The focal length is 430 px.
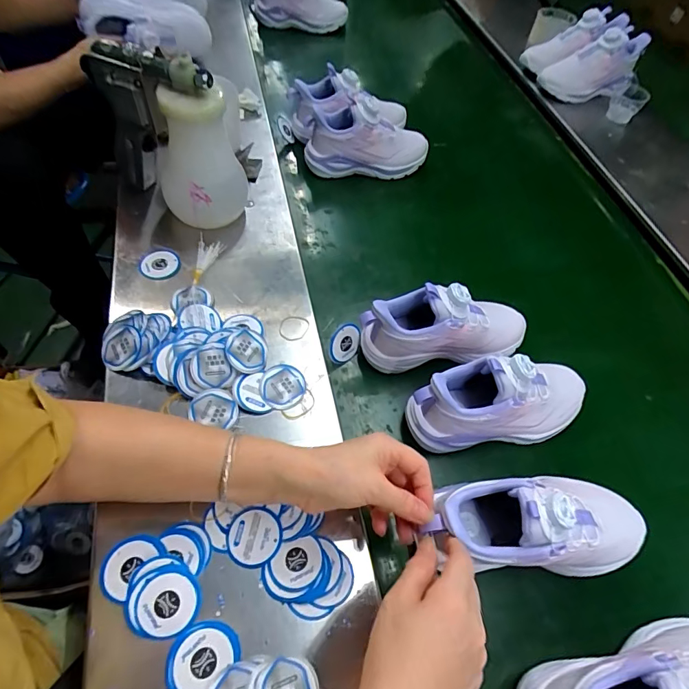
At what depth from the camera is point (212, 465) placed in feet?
1.136

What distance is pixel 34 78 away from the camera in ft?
1.960

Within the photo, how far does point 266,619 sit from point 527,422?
0.316 metres

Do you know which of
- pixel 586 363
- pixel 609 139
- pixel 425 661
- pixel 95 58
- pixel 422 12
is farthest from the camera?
pixel 422 12

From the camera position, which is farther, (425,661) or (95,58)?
(95,58)

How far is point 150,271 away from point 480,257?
1.489 ft

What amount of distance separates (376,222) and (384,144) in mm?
132

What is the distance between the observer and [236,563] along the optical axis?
0.380 meters

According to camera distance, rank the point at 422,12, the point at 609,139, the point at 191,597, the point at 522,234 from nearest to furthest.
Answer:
the point at 191,597, the point at 522,234, the point at 609,139, the point at 422,12

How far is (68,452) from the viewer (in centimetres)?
32.3

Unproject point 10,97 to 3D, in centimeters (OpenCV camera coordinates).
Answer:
(-44.4, -32.8, 57.8)

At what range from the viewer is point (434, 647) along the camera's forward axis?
0.270m

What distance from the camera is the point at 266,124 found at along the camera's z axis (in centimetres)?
69.5

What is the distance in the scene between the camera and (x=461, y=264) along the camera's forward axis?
0.626 metres

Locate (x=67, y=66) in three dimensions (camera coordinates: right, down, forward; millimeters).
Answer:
(-385, -386, 603)

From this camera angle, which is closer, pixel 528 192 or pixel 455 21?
pixel 528 192

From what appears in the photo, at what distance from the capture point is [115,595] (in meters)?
0.354

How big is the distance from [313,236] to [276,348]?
0.219 meters

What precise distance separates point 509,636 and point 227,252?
1.730ft

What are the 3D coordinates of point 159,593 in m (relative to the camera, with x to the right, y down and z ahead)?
(-0.150, 0.202, 0.352)

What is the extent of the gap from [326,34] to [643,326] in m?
0.818

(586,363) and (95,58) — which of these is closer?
(95,58)

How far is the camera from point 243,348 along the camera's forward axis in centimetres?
47.2
